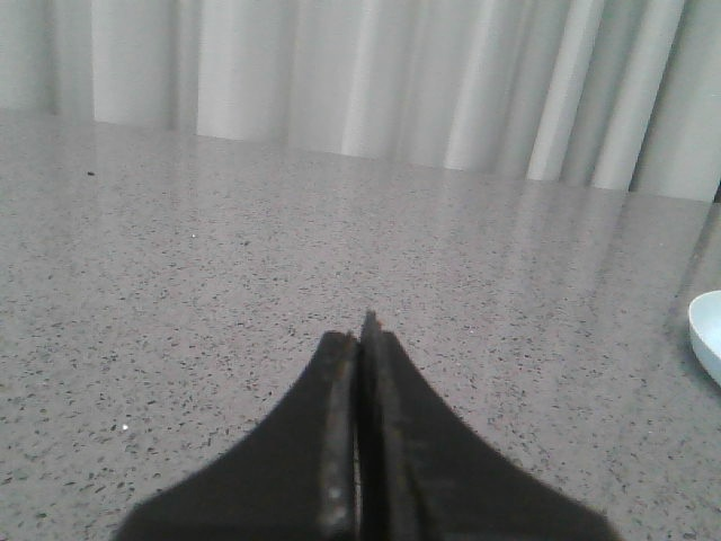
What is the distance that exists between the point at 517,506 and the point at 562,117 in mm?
691

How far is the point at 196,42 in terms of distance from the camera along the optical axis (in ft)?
2.215

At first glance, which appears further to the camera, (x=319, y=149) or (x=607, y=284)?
(x=319, y=149)

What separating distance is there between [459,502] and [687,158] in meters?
0.783

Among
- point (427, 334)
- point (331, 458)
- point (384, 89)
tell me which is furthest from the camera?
point (384, 89)

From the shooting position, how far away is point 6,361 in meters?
0.245

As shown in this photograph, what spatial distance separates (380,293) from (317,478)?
0.288 metres

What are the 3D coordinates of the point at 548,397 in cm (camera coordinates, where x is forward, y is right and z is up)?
(27.2, 9.1, -7.4)

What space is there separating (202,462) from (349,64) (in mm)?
558

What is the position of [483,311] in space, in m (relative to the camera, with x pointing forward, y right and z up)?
(0.347, 0.077, -0.041)

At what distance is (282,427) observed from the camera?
7.9cm

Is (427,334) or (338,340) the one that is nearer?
(338,340)

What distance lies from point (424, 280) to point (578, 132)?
0.435 meters

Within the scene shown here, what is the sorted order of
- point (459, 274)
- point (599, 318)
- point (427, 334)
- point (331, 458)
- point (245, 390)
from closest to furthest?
1. point (331, 458)
2. point (245, 390)
3. point (427, 334)
4. point (599, 318)
5. point (459, 274)

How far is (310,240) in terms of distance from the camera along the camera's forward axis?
419 mm

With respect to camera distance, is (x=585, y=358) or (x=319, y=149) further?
(x=319, y=149)

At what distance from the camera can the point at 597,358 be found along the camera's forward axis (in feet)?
1.020

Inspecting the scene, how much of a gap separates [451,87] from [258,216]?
350mm

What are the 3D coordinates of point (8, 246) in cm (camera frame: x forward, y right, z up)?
(34.7, -22.0, 0.0)

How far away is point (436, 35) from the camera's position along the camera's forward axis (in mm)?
668

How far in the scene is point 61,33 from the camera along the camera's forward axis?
2.252ft

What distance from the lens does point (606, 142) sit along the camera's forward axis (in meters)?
0.712

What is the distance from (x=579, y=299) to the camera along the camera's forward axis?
0.384 m
